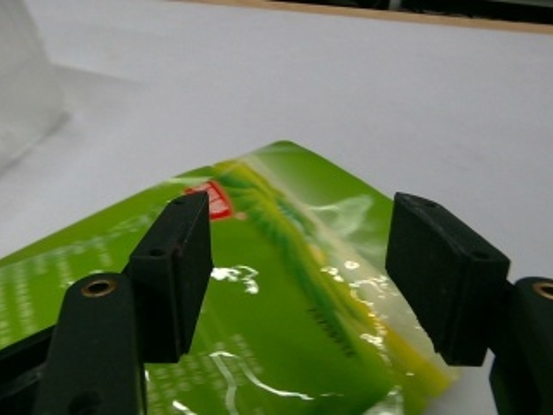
How much distance separates the camera from the spot at pixel (460, 47)? 0.304 m.
Quick one: depth of the spot at pixel (56, 92)? 0.254 m.
The spot at pixel (325, 113) — depth? 0.257 m.
Which is nearer to the camera, would you say: the spot at pixel (263, 222) or the spot at pixel (194, 296)? The spot at pixel (194, 296).
Depth reading at the spot at pixel (30, 56)? 0.227 m.
Say the depth of the spot at pixel (521, 319). 0.065 m.
How far from the spot at pixel (521, 319) is the spot at pixel (460, 47)? 0.301 m.
